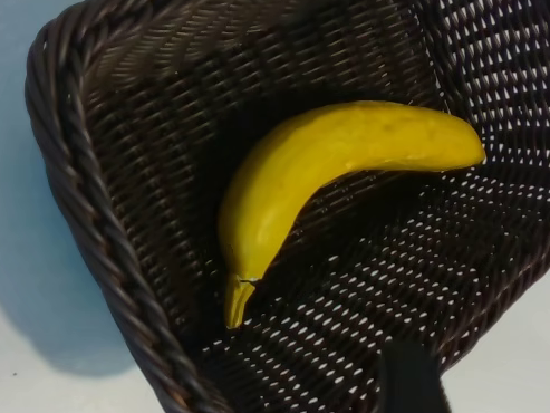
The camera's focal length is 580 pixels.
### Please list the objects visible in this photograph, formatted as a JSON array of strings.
["banana", "woven basket", "pale surface"]

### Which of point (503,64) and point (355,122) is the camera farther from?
Point (503,64).

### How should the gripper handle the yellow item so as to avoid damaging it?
It should be grasped gently around the middle of its curved body, without pulling on the stem.

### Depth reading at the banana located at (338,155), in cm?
33.9 cm.

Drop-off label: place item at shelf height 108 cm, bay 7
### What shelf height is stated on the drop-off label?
The stated shelf height is 108 cm.

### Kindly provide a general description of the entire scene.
A single yellow banana, which has a crack near its stem, lies inside a dark brown woven basket. The basket rests on a pale surface, part of which appears bluish in shadow. A dark, blurred shape is visible at the bottom edge of the view.

